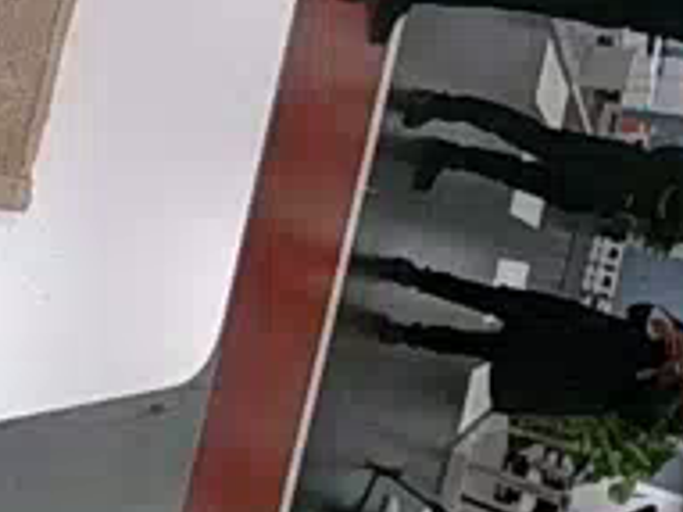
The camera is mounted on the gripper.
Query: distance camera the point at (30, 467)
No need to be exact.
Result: ~1.6 m
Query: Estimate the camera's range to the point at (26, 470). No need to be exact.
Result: ~1.6 m
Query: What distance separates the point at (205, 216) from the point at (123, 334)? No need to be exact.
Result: ~0.1 m
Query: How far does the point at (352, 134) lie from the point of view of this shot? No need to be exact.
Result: ~2.9 m
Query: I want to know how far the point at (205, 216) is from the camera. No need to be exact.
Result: ~0.5 m
